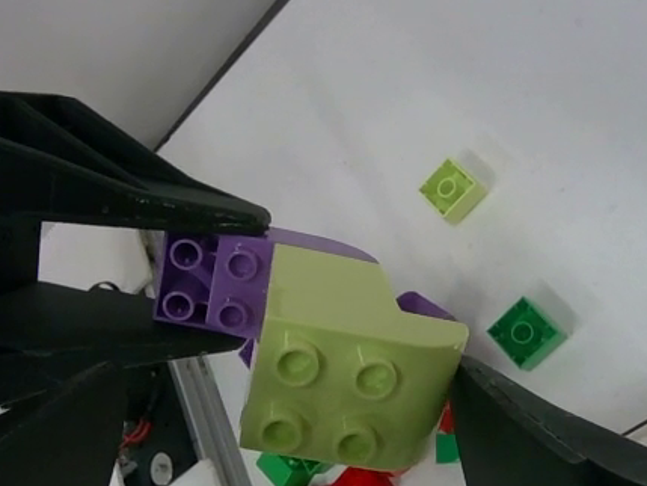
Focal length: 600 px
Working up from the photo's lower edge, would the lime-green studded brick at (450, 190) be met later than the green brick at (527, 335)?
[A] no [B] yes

B

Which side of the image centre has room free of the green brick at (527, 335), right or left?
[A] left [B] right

A

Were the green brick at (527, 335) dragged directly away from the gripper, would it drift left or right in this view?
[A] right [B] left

A

